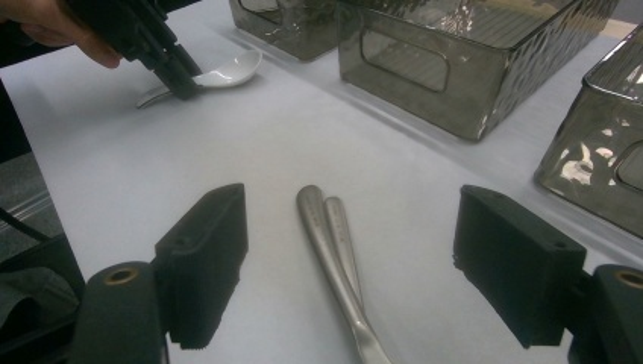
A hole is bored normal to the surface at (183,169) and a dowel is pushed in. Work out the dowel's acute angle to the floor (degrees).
About 90°.

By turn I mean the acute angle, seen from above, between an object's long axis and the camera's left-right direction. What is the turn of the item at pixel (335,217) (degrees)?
About 80°.

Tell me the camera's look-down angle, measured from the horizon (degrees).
About 49°.

